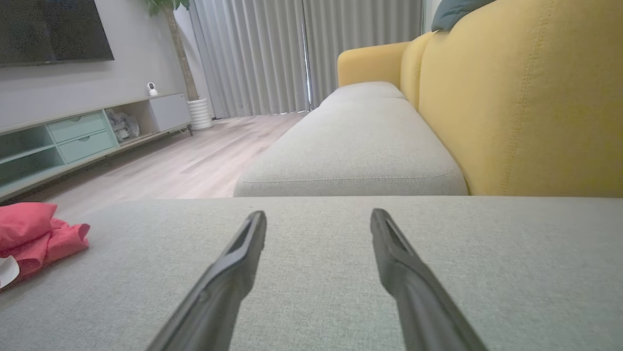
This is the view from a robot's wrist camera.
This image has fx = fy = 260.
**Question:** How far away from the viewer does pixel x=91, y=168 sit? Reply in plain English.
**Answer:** Its depth is about 2.32 meters.

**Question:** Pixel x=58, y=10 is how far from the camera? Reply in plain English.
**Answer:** 2.04 meters, roughly.

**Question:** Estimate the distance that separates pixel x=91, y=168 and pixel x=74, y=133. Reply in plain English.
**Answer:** About 0.54 meters, straight-line.

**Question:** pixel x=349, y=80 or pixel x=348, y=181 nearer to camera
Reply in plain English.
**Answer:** Pixel x=348, y=181 is in front.

